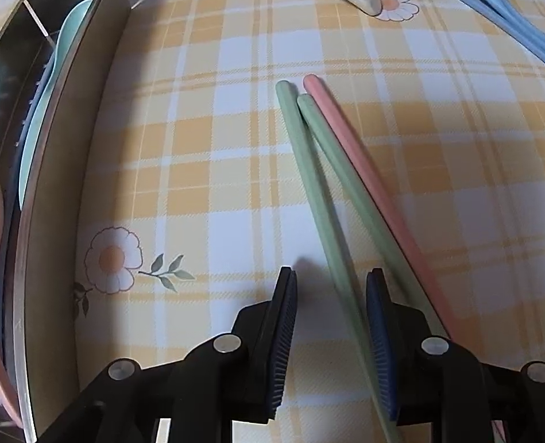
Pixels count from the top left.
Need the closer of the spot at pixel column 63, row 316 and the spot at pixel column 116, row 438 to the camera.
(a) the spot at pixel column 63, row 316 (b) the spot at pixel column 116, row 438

(b) the spot at pixel column 116, row 438

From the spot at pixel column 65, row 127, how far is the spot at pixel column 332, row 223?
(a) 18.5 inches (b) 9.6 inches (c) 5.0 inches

(c) 5.0 inches

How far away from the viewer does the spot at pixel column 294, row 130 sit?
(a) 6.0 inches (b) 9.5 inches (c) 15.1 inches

(a) 6.0 inches

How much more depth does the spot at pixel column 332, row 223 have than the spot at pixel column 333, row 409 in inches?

0.9 inches

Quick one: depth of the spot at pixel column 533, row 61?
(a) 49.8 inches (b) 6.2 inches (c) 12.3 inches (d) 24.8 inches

(b) 6.2 inches

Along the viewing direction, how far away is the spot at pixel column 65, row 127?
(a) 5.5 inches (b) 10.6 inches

(a) 5.5 inches

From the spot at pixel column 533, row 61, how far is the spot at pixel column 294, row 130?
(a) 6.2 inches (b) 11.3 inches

(a) 6.2 inches

